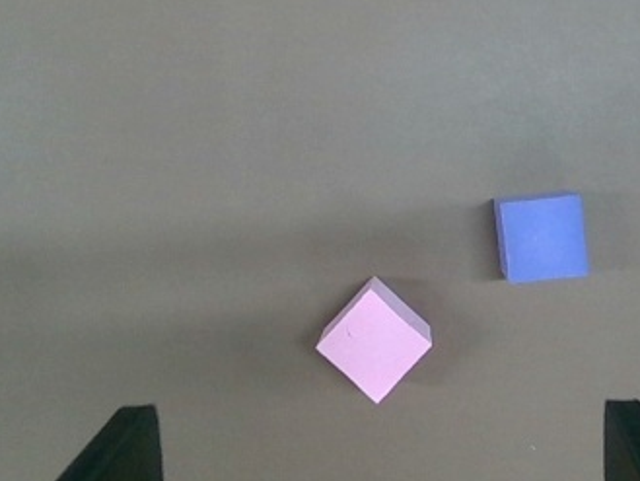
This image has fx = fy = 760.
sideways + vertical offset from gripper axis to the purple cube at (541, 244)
Right: 3.7 inches / down: 2.3 inches
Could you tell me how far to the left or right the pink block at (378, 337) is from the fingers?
Left: 1.0 inches
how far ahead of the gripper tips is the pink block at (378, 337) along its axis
14.8 inches
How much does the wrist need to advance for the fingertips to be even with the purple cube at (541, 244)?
15.0 inches
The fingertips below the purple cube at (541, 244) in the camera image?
Yes
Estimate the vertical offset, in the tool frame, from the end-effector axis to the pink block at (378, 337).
Down: 5.0 inches
